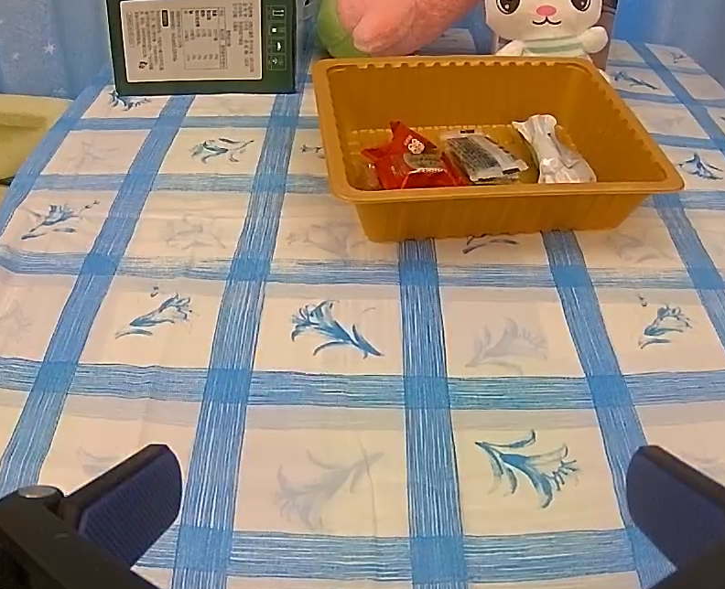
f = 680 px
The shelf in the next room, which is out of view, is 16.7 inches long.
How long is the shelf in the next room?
The shelf in the next room is 16.7 inches long.

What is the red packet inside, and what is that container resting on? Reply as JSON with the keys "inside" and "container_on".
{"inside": "golden-brown plastic tray", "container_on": "blue and white checked cloth"}

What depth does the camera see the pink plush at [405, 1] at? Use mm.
691 mm

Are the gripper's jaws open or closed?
The gripper's jaws are open.

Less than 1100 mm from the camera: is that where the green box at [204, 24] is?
yes

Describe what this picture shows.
A robot gripper faces a blue and white checked floral cloth, with a golden-brown tray of small wrapped packets on it and a dark green box and plush toys behind.

